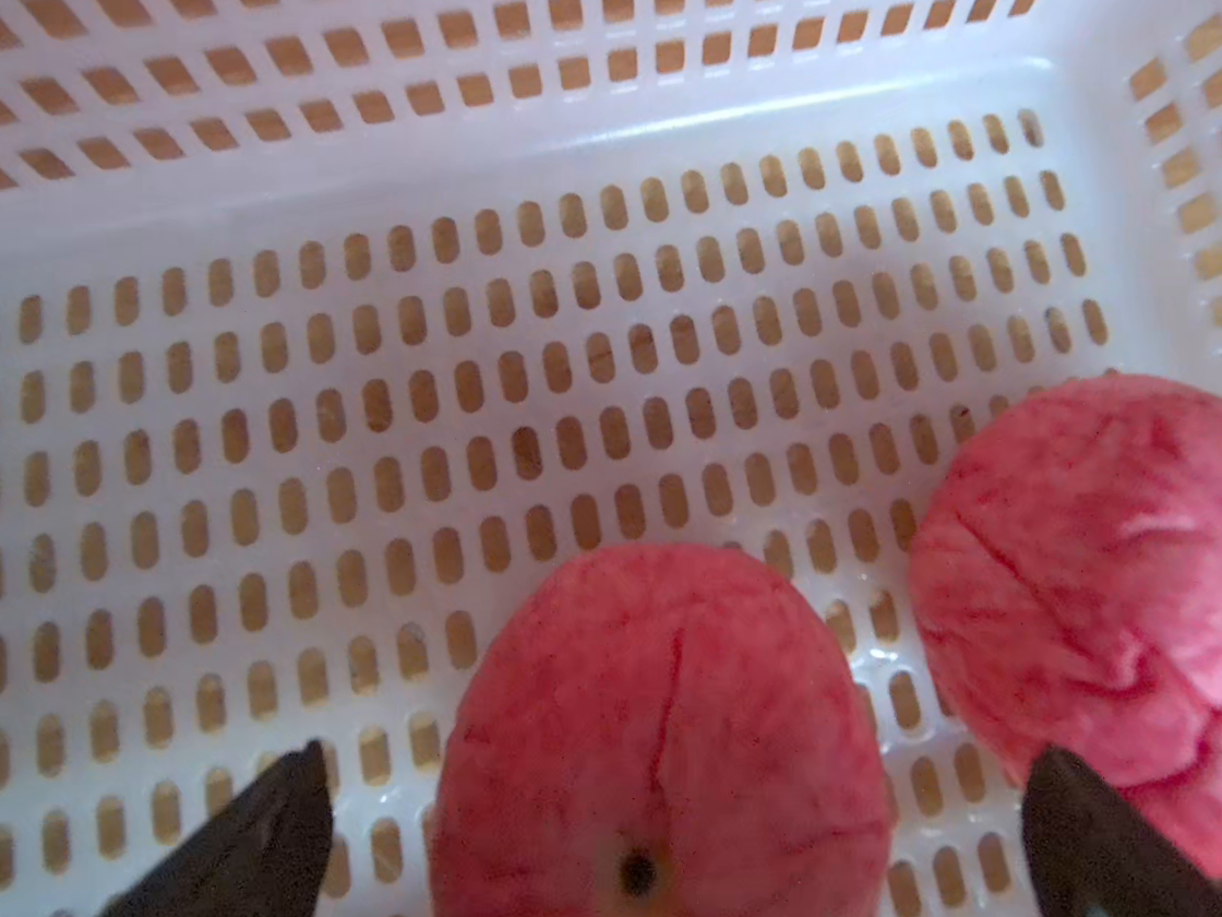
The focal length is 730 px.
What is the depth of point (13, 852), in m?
0.14
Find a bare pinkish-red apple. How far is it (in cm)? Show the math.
Pixel: (661, 817)
Endpoints: (438, 795), (886, 795)
Apparent span = 886 - 438 = 448 px
Physical span ~ 5.8 cm
Depth = focal length * physical span / apparent span = 730 * 5.8 / 448 = 9.5 cm
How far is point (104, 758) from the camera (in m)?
0.14
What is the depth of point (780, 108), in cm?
17.6
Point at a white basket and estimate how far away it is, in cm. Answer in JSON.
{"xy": [284, 216], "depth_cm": 16.2}
